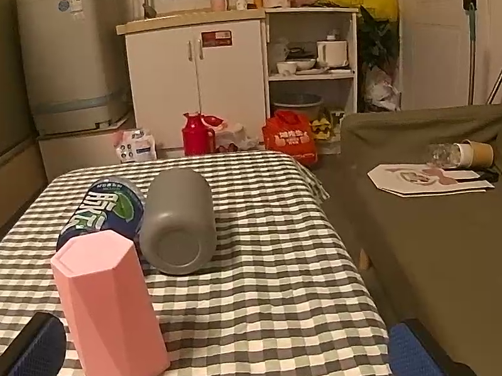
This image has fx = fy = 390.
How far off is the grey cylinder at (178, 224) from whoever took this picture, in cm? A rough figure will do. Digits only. 33
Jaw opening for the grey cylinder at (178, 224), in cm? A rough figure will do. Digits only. 6
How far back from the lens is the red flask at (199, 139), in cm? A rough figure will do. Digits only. 168
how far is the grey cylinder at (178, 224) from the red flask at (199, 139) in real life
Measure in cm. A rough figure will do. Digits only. 139
